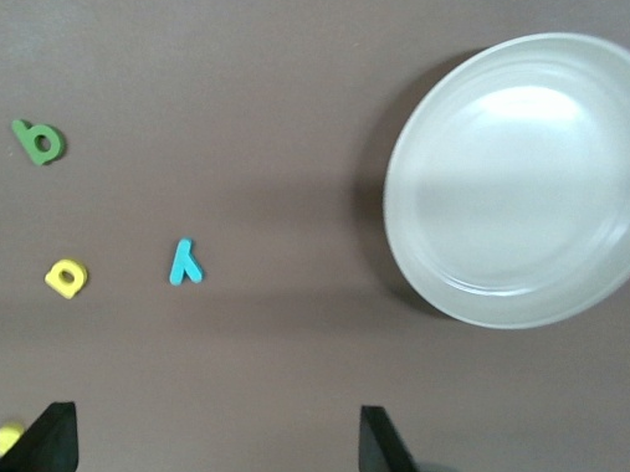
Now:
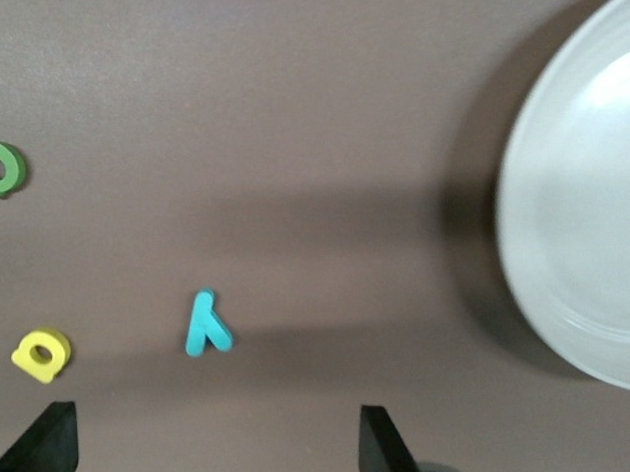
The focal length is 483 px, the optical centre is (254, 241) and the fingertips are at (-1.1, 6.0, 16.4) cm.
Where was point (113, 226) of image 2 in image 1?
[123, 189]
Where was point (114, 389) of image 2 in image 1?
[117, 305]
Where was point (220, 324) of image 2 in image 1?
[195, 263]
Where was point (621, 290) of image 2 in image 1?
[473, 260]
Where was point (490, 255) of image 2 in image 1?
[384, 234]
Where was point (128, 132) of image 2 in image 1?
[138, 124]
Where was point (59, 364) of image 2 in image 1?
[78, 285]
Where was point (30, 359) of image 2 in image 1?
[58, 280]
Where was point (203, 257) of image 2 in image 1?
[185, 216]
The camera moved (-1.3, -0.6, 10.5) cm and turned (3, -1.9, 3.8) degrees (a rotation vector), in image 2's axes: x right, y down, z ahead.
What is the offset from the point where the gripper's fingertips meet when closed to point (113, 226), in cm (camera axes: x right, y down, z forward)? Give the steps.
Match in image 1: (123, 189)
Lens distortion: small
Without the rotation = (123, 189) rotated by (-3, 1.9, -3.8) degrees = (138, 223)
Disparity in x = 138 - 113 = 25 px
Pixels from centre = 138 - 254 = -116 px
Depth = (focal length * move right - pixels from centre * move ahead) / disparity = (483 * (-1.3) - (-116) * 10.5) / 25 = (-627.9 - (-1218)) / 25 = 590.1 / 25 = 23.6 cm
Right of the camera = (x - centre x) * depth / focal length = (113 - 254) * 23.6 / 483 = -6.9 cm
Down from the camera = (y - centre y) * depth / focal length = (226 - 241) * 23.6 / 483 = -0.7 cm
Offset = (right, down, depth) - fingertips = (-6.9, -0.7, 23.6) - (-1.1, 6.0, 16.4) = (-5.8, -6.7, 7.2) cm
Would the fingertips close on that exact spot? no
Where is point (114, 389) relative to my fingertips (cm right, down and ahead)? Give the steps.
Match in image 1: (117, 305)
Lens distortion: small
Without the rotation = (117, 305) rotated by (-3, 1.9, -3.8) degrees = (138, 339)
Disparity in y = 339 - 389 = -50 px
Pixels from centre = 339 - 241 = 98 px
Depth = (focal length * move down - pixels from centre * move ahead) / disparity = (483 * (-0.6) - 98 * 10.5) / (-50) = (-289.8 - 1029) / (-50) = -1318.8 / (-50) = 26.4 cm
Right of the camera = (x - centre x) * depth / focal length = (114 - 254) * 26.4 / 483 = -7.7 cm
Down from the camera = (y - centre y) * depth / focal length = (389 - 241) * 26.4 / 483 = 8.1 cm
Offset = (right, down, depth) - fingertips = (-7.7, 8.1, 26.4) - (-1.1, 6.0, 16.4) = (-6.6, 2.1, 10.0) cm
Would the fingertips close on that exact spot? no
